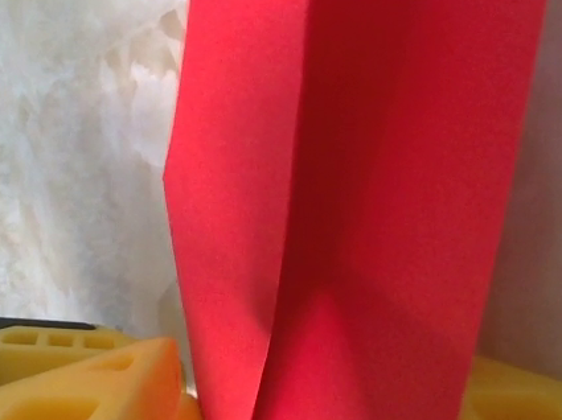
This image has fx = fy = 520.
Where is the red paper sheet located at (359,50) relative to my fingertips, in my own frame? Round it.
Right by 1 centimetre / up by 5 centimetres / forward by 2 centimetres
